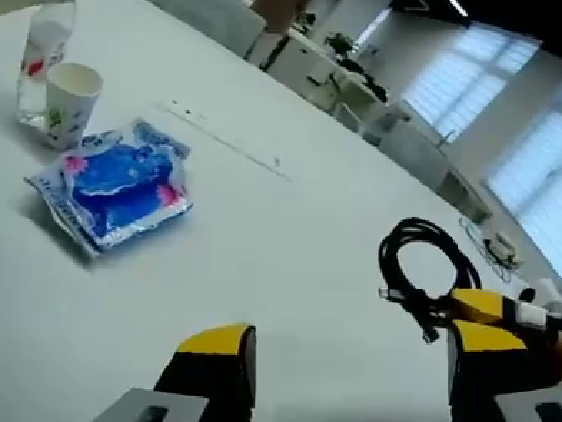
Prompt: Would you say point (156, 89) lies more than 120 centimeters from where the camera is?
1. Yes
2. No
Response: 2

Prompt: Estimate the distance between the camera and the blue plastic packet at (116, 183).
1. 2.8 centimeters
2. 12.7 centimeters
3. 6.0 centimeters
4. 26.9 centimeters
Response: 4

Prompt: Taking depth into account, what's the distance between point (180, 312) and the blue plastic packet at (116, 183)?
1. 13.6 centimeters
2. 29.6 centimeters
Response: 1

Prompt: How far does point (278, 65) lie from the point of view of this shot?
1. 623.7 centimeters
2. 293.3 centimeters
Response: 2

